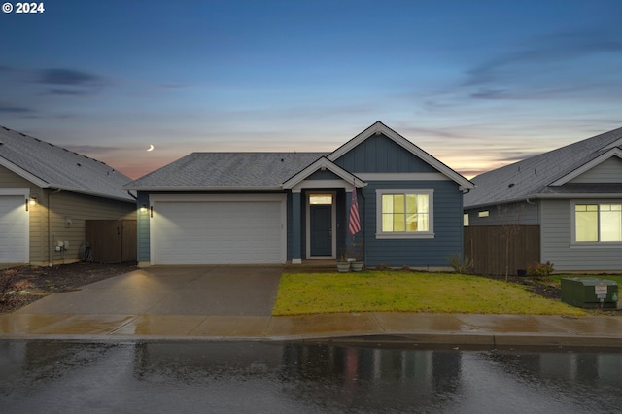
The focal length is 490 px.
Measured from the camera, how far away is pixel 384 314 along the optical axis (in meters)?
10.4

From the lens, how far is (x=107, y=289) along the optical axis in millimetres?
13680

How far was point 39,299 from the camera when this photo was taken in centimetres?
1201

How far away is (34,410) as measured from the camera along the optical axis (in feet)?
17.1

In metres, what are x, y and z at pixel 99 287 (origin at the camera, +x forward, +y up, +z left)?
(14.05, -2.28, 6.02)

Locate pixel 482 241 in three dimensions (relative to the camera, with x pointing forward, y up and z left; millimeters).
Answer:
(19000, -1330, -6612)

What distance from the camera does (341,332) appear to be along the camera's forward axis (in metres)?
8.85

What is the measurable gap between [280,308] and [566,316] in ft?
20.2

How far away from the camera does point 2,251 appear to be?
19078 mm

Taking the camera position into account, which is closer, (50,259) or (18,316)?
(18,316)

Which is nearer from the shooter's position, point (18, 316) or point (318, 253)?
point (18, 316)

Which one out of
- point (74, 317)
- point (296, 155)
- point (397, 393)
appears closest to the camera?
point (397, 393)

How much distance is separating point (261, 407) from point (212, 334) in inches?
146

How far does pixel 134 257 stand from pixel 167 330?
600 inches

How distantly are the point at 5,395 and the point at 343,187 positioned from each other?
13.6 meters

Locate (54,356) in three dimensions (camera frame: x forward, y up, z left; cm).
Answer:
(747, -226, 388)

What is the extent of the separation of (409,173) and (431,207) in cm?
153

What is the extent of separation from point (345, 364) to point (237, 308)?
4.57m

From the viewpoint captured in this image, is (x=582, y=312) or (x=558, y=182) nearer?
(x=582, y=312)

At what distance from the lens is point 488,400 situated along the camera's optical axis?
18.6 ft

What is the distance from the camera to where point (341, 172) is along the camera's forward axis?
58.5 feet

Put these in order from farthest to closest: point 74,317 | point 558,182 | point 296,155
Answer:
point 296,155 → point 558,182 → point 74,317

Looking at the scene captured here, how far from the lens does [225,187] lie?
1912cm
